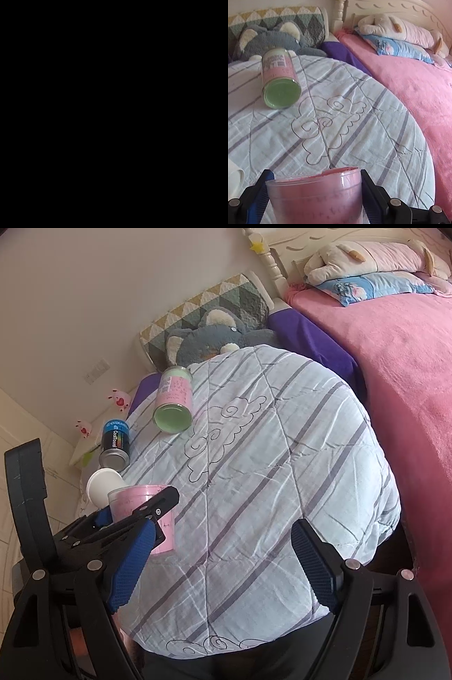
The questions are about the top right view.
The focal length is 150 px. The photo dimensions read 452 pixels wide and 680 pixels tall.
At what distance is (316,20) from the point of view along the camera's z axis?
34.23 inches

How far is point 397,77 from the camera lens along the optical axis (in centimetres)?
73.1

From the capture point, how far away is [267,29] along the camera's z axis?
2.422 ft

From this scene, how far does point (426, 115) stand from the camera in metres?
0.566

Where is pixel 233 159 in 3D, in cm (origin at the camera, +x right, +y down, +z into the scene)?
(-14.4, 6.2, 16.4)

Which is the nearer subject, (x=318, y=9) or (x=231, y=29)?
(x=231, y=29)

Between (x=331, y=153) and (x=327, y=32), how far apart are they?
931 millimetres

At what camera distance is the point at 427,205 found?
0.168 meters

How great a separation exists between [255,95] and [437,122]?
2.163 ft

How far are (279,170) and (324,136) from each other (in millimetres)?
83

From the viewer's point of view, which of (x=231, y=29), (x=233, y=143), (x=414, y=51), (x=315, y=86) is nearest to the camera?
(x=233, y=143)

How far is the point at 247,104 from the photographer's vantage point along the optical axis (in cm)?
24.0

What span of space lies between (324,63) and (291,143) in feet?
0.812

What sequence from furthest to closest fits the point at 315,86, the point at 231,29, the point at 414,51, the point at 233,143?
the point at 414,51
the point at 231,29
the point at 315,86
the point at 233,143

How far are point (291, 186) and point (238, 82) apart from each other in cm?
30.9

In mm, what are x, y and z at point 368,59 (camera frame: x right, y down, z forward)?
(164, -294, 812)

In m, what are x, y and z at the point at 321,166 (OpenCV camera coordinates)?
(-0.024, 0.070, 0.187)

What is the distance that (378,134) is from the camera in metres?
0.243

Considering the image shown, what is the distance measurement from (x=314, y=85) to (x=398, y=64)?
730 mm

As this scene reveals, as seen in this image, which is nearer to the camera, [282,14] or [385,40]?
[282,14]

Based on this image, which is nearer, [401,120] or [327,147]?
[327,147]

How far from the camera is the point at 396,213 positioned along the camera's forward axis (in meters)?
0.064

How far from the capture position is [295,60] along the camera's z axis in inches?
14.78
